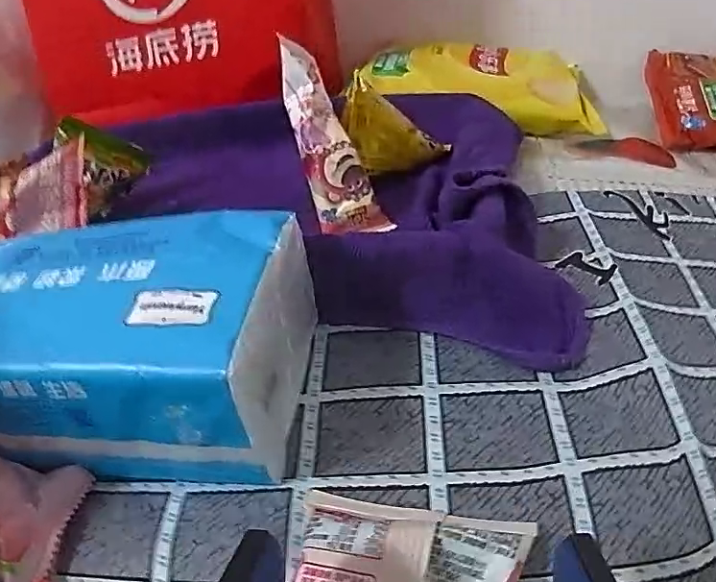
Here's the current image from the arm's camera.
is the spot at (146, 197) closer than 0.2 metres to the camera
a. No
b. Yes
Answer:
a.
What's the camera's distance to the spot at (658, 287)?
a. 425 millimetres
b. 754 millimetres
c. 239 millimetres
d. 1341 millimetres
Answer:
c.
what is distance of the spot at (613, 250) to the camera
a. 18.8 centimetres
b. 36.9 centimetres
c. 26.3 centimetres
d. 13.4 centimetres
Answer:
c.
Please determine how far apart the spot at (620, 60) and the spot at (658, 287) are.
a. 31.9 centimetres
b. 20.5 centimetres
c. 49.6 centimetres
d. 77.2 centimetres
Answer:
a.
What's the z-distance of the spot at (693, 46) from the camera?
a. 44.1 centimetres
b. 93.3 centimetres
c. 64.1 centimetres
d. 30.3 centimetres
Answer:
a.
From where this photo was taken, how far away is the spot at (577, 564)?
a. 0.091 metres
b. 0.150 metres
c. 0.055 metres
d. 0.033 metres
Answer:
a.
